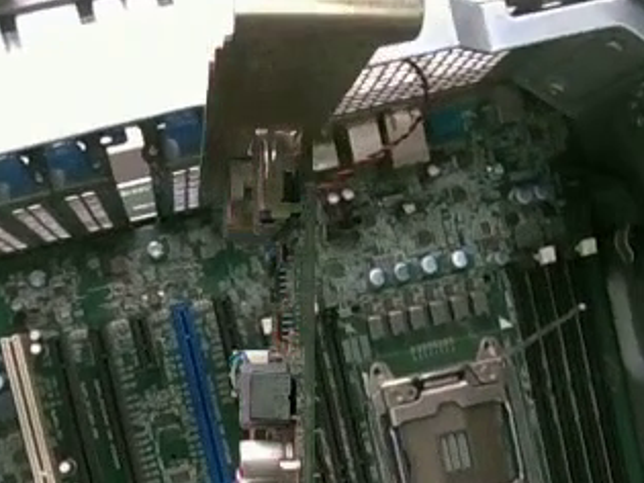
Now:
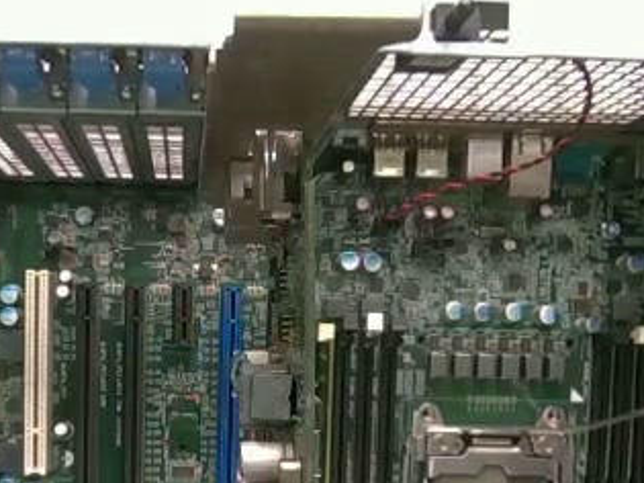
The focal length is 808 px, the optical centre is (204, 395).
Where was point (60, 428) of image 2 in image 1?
[64, 467]
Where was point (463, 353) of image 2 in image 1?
[395, 311]
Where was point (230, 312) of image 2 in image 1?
[183, 329]
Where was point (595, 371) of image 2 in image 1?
[516, 297]
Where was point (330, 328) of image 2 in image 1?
[270, 321]
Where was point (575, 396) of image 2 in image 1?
[504, 323]
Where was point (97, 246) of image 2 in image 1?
[55, 302]
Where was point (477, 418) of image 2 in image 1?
[423, 364]
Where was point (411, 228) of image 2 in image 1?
[322, 215]
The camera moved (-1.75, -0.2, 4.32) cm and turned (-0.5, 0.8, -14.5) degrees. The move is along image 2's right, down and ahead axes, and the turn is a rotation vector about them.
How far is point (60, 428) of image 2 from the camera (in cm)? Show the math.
Same point in image 1: (64, 467)
Lens distortion: small
Corrected for the turn = (64, 467) rotated by (0.5, -0.8, 14.5) degrees = (40, 421)
Disparity in x = 40 - 60 = -20 px
Pixels from centre = 40 - 204 = -164 px
Depth = (focal length × move right - pixels from centre × move ahead) / disparity = (808 × (-1.75) - (-164) × 4.32) / (-20) = (-1414 - (-708.48)) / (-20) = -705.52 / (-20) = 35.3 cm
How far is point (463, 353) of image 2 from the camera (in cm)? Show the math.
Same point in image 1: (395, 311)
Lens distortion: small
Corrected for the turn = (395, 311) rotated by (0.5, -0.8, 14.5) degrees = (399, 353)
Disparity in x = 399 - 463 = -64 px
Pixels from centre = 399 - 204 = 195 px
Depth = (focal length × move right - pixels from centre × move ahead) / disparity = (808 × (-1.75) - 195 × 4.32) / (-64) = (-1414 - 842.4) / (-64) = -2256.4 / (-64) = 35.3 cm
